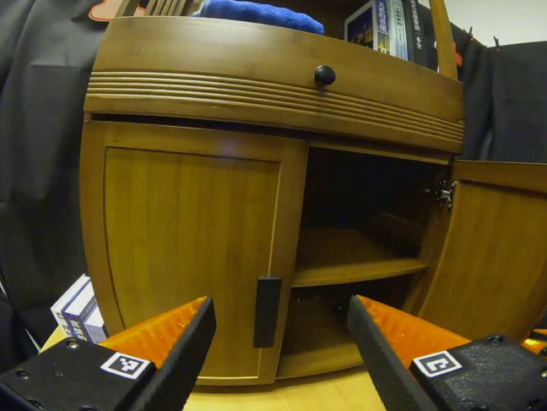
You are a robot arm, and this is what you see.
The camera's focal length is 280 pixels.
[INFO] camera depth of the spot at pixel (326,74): 0.27 metres
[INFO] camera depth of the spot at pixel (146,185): 0.29 metres
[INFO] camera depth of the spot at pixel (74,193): 0.54 metres
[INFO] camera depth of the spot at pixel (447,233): 0.38 metres
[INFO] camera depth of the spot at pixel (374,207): 0.61 metres
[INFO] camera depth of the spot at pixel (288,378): 0.49 metres
